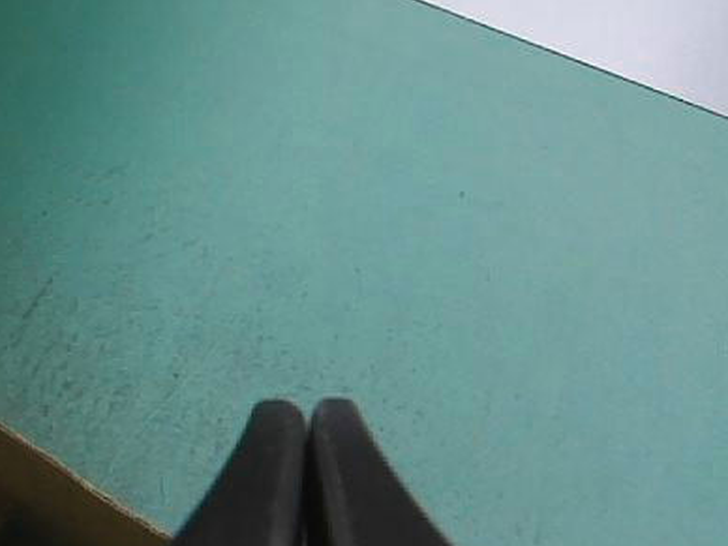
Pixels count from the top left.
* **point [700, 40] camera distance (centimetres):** 164.8
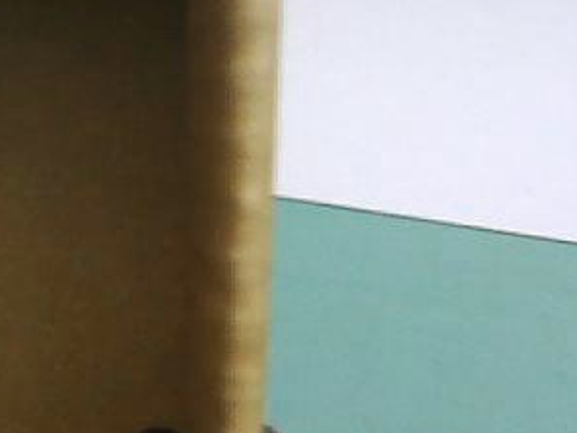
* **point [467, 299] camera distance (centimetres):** 51.2
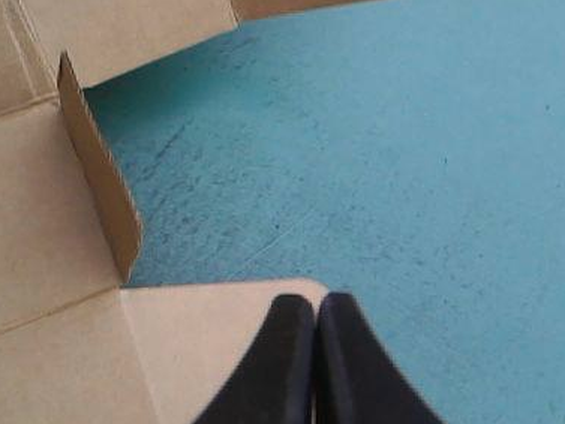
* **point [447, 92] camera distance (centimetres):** 47.5
